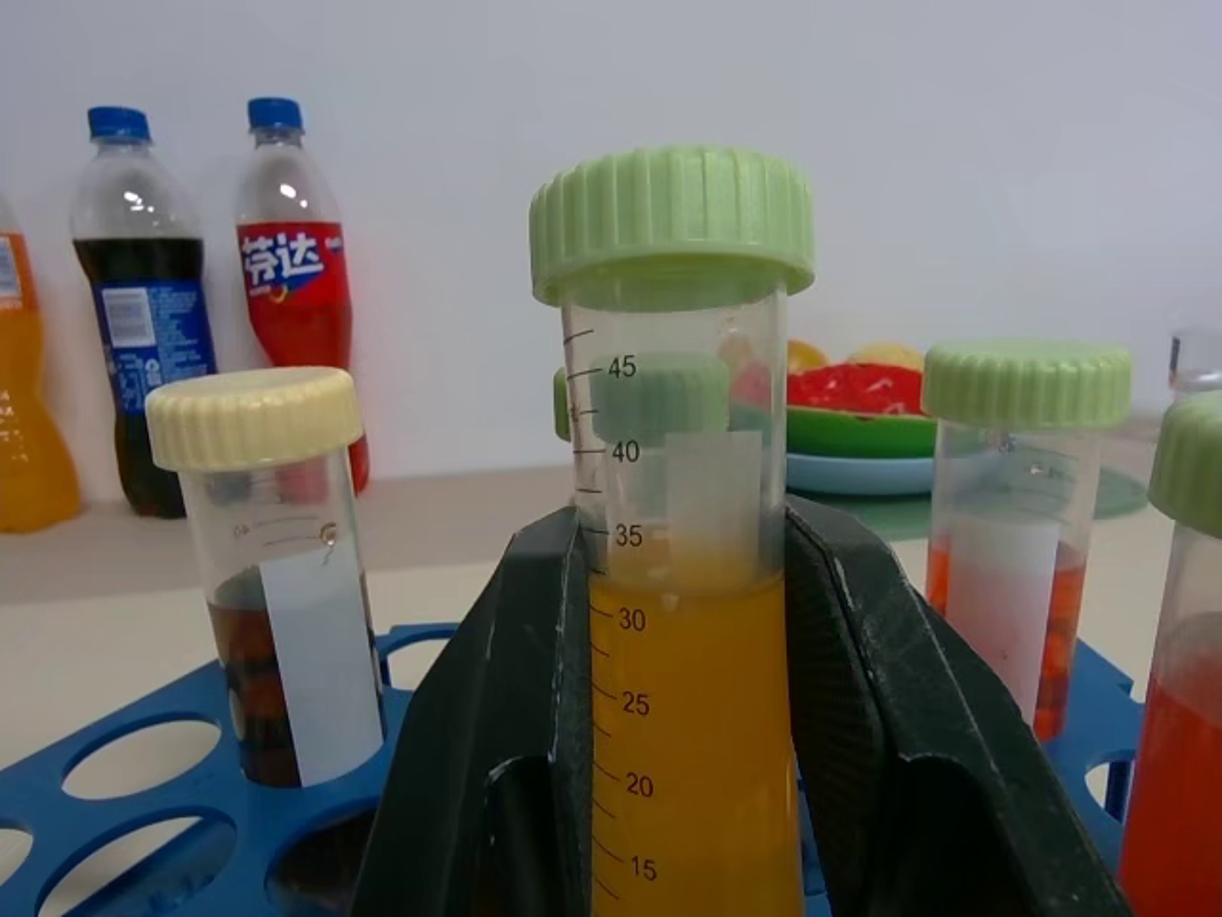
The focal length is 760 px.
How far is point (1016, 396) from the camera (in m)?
0.128
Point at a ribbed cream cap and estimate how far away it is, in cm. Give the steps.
Position in the image: (231, 421)
Edge pixels: (150, 432), (358, 404)
Span in pixels = √((358 - 150)² + (432 - 404)²) = 210 px
Actual span ≈ 3.5 cm
Depth = focal length × actual span / span in pixels = 760 × 3.5 / 210 = 12.7 cm
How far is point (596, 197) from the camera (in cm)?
7.6
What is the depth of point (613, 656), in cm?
9.0
